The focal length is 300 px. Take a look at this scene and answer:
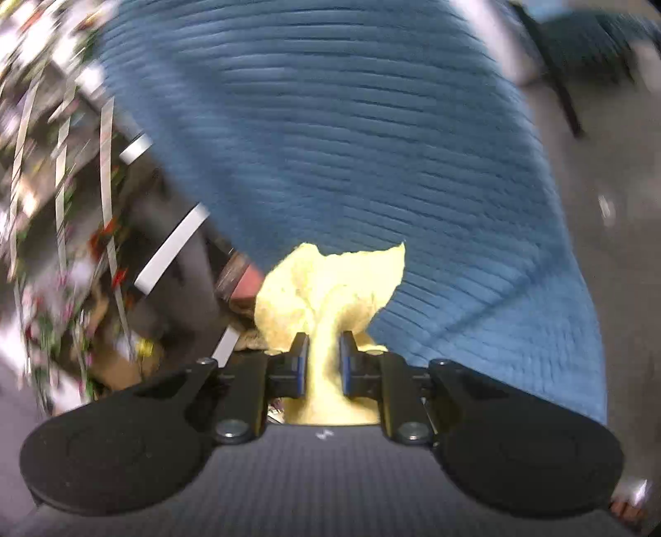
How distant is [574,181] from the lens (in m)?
0.707

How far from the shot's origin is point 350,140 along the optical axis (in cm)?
22.7

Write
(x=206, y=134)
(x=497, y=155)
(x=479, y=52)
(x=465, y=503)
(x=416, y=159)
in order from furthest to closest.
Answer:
(x=206, y=134), (x=416, y=159), (x=497, y=155), (x=479, y=52), (x=465, y=503)

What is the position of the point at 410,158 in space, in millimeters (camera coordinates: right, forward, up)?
(66, 215, 81)

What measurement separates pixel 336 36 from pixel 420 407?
0.223 metres

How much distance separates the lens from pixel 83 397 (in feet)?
1.219

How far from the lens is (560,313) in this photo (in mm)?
191

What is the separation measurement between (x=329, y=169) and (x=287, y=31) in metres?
0.122

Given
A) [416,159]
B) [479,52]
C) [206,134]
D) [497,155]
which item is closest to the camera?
[479,52]

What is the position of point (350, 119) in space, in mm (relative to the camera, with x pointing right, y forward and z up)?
(21, 216, 112)

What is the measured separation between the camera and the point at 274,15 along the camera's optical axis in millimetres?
173

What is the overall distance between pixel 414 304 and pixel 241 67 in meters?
0.265

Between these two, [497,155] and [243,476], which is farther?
[497,155]

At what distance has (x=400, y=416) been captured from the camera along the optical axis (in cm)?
6.0

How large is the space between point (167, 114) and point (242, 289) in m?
0.670

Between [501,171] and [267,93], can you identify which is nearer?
[501,171]

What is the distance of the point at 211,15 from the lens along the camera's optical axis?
7.24 inches

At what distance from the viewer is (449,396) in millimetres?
67

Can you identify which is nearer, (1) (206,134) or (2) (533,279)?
(2) (533,279)

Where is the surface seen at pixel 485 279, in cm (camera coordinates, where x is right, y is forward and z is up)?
(13.8, 23.6, -1.0)

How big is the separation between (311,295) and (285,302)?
0.015 metres

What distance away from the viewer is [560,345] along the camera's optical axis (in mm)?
176

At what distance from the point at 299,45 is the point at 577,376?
1.031 ft
